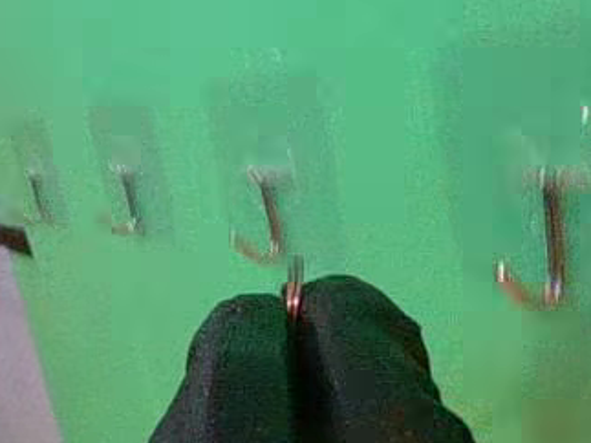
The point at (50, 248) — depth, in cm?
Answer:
35.7 centimeters.
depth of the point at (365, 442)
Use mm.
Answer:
66 millimeters.
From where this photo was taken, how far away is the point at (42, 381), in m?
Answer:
0.474 meters.
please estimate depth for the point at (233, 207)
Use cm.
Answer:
20.9 centimeters.
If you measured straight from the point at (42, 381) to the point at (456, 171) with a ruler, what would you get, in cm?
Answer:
40.3 centimeters.
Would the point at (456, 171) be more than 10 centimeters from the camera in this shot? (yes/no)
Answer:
Yes.
